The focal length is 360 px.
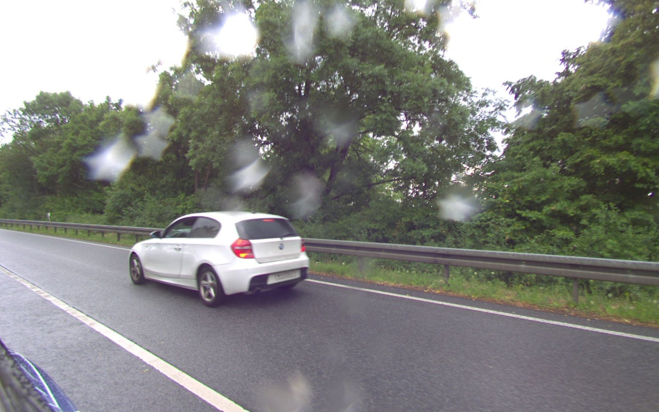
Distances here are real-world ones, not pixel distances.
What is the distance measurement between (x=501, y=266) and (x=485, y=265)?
247 millimetres

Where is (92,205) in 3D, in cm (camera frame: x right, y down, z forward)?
(-1884, -8, 2863)

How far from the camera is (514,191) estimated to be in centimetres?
927

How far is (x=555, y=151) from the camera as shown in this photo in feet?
30.2

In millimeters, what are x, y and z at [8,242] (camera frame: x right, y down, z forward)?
(-15730, 1742, 17645)

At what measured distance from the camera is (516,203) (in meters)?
8.67

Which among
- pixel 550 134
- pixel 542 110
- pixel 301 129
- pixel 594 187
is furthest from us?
pixel 301 129

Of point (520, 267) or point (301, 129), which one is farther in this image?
point (301, 129)

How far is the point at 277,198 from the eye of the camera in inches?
535

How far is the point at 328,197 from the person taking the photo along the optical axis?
46.1 ft

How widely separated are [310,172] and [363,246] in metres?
9.02

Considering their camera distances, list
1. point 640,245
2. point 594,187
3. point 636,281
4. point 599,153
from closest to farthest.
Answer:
point 636,281 < point 640,245 < point 599,153 < point 594,187

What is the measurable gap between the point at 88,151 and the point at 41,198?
20462 millimetres

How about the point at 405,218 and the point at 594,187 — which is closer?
the point at 594,187

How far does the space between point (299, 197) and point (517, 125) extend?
7.41 metres

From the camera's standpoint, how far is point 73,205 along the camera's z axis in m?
31.3

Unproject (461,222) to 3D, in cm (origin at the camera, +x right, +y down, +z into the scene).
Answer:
(331, 39, 903)

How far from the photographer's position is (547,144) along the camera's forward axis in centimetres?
942

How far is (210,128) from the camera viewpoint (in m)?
15.3

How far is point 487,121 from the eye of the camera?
1121 cm

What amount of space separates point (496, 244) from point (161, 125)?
1572 centimetres

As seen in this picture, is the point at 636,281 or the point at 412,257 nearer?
the point at 636,281

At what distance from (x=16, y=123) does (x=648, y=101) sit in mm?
48165
